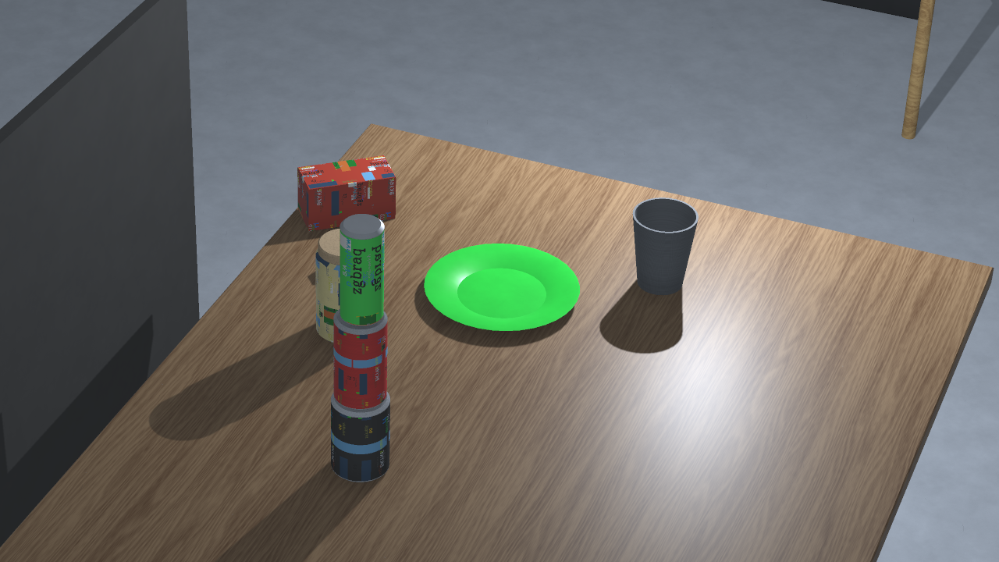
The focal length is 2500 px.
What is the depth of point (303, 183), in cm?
360.6
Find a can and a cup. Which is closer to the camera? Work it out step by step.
Can: at (360, 364), depth ≈ 304.5 cm
Cup: at (663, 243), depth ≈ 345.7 cm
Depths: 304.5 < 345.7
Answer: can
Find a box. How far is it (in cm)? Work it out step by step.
Position in the image: (346, 191)
Opposite edges: (298, 200), (395, 186)
Apparent span = sqrt((395 - 298)^2 + (200 - 186)^2) = 98 px
Real span ≈ 14.1 cm
Distance = focal length * real span / apparent span = 2500 * 14.1 / 98 = 359.7 cm
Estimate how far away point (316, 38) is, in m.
5.393
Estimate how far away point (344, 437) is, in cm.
310.8
